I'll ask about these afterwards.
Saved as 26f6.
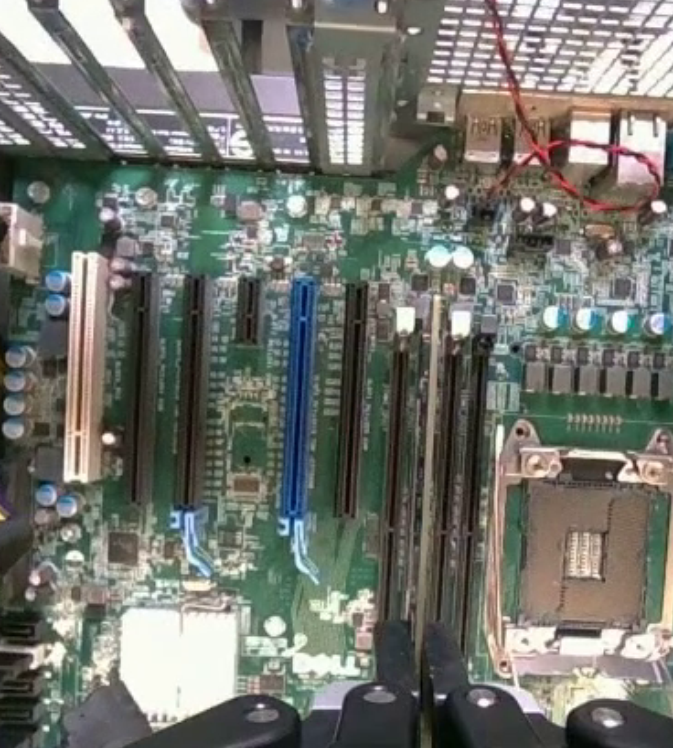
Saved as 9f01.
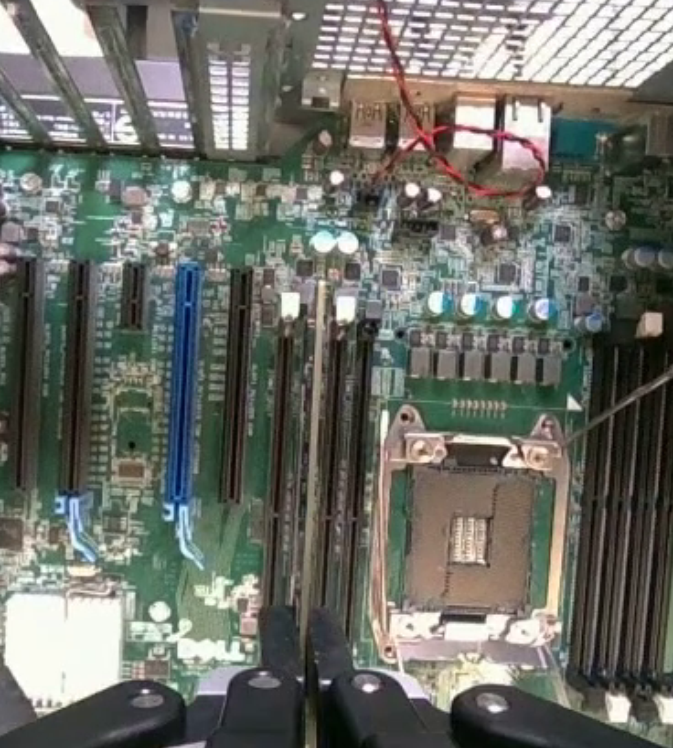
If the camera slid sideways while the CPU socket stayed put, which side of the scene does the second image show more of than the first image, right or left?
right
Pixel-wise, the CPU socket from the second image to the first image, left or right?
right
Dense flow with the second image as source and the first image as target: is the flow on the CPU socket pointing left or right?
right
